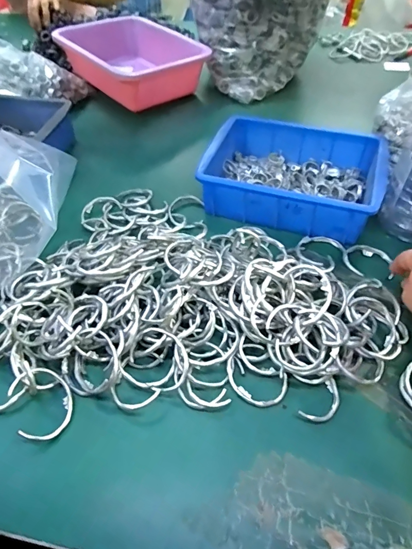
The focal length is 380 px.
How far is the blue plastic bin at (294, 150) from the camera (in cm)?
56.5
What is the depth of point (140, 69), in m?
0.76
